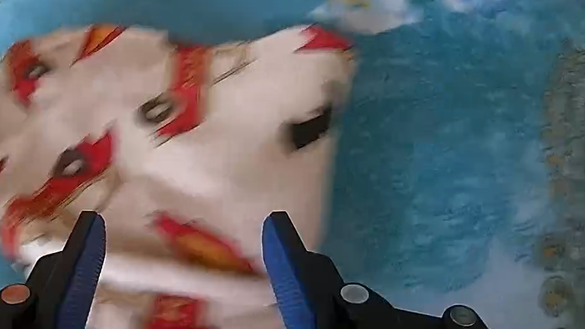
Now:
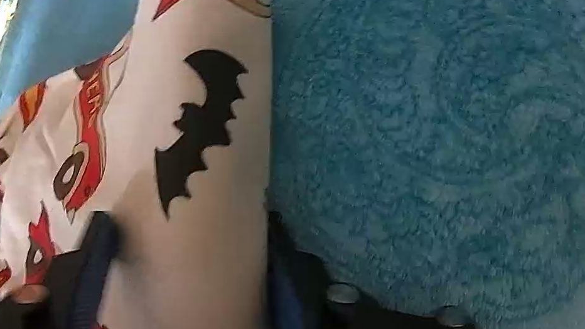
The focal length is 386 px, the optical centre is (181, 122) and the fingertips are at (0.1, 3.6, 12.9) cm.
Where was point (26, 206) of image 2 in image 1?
[86, 119]
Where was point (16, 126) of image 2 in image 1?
[71, 49]
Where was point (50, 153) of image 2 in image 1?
[128, 87]
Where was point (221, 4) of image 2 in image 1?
[337, 64]
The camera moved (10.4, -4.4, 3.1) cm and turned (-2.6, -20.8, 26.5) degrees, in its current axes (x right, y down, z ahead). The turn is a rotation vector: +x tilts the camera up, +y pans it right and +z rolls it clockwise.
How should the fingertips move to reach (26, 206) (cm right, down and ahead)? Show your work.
Same point in image 1: (86, 119)
Lens distortion: large, but it mostly cancels out here
Corrected for the turn = (86, 119) rotated by (2.6, 20.8, -26.5) degrees = (228, 112)
Shift in x = 228 − 26 = 202 px
Pixels from centre = 228 − 181 = 47 px
Depth = (focal length × move right − pixels from centre × move ahead) / shift = (386 × 10.4 − 47 × 3.1) / 202 = (4014.4 − 145.7) / 202 = 3868.7 / 202 = 19.2 cm
Right of the camera ≈ -8.3 cm
Down from the camera ≈ 4.5 cm
From the fingertips = (right, down, depth) − fingertips = (-8.3, 4.5, 19.2) − (0.1, 3.6, 12.9) = (-8.4, 0.9, 6.3) cm
Between the fingers? no
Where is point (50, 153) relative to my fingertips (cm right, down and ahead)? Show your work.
Same point in image 1: (128, 87)
Lens distortion: small
Corrected for the turn = (128, 87) rotated by (2.6, 20.8, -26.5) degrees = (250, 65)
Shift in x = 250 − 50 = 200 px
Pixels from centre = 250 − 181 = 69 px
Depth = (focal length × move right − pixels from centre × move ahead) / shift = (386 × 10.4 − 69 × 3.1) / 200 = (4014.4 − 213.9) / 200 = 3800.5 / 200 = 19.0 cm
Right of the camera ≈ -6.7 cm
Down from the camera ≈ 1.6 cm
From the fingertips = (right, down, depth) − fingertips = (-6.7, 1.6, 19.0) − (0.1, 3.6, 12.9) = (-6.8, -2.0, 6.1) cm
Between the fingers? no
